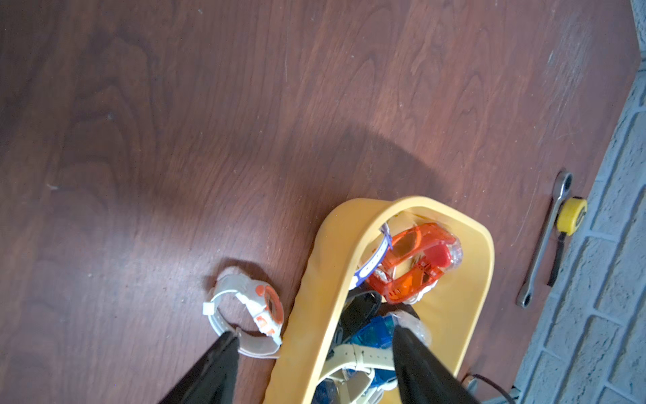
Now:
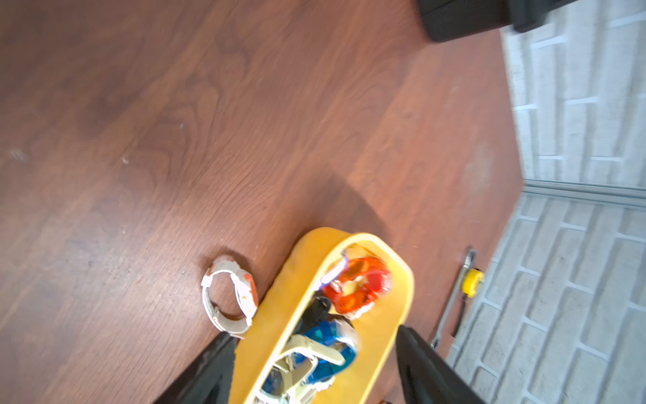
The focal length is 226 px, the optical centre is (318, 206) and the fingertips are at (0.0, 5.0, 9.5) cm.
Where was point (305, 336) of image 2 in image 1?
[353, 344]
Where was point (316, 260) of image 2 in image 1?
[343, 254]
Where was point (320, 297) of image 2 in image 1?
[362, 293]
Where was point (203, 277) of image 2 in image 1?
[205, 303]
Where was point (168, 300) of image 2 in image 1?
[176, 334]
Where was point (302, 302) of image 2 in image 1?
[336, 309]
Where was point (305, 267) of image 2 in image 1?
[331, 263]
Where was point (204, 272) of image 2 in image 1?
[208, 294]
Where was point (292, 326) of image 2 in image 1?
[329, 338]
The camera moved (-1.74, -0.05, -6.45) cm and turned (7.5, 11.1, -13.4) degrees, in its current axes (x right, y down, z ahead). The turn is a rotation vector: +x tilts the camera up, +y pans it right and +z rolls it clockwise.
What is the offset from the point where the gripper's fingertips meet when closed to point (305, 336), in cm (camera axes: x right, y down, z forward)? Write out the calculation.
Same point in image 1: (353, 344)
Lens distortion: small
With the camera's turn undone = (353, 344) rotated by (-7.5, -11.1, 13.4) degrees = (271, 388)
Parallax in y = 388 - 336 = 52 px
Pixels from centre = 388 - 206 = 182 px
Depth = (focal length × move down - pixels from centre × move ahead) / parallax = (226 × (-0.05) - 182 × (-6.45)) / 52 = (-11.3 - (-1173.9)) / 52 = 1162.6 / 52 = 22.4 cm
Right of the camera ≈ -1.3 cm
Down from the camera ≈ 12.1 cm
From the fingertips = (right, down, depth) - fingertips = (-1.3, 12.1, 22.4) - (0.0, 5.0, 9.5) = (-1.3, 7.1, 12.9) cm
Between the fingers? no
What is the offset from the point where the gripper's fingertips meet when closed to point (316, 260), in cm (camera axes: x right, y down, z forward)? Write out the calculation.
Same point in image 1: (343, 254)
Lens distortion: small
With the camera's turn undone = (343, 254) rotated by (-7.5, -11.1, 13.4) degrees = (284, 285)
Parallax in x = 284 - 316 = -32 px
Pixels from centre = 284 - 318 = -34 px
Depth = (focal length × move right - pixels from centre × move ahead) / parallax = (226 × (-1.74) - (-34) × (-6.45)) / (-32) = (-393.24 - 219.3) / (-32) = -612.54 / (-32) = 19.1 cm
Right of the camera ≈ -0.2 cm
Down from the camera ≈ 4.3 cm
From the fingertips = (right, down, depth) - fingertips = (-0.2, 4.3, 19.1) - (0.0, 5.0, 9.5) = (-0.2, -0.7, 9.6) cm
Between the fingers? no
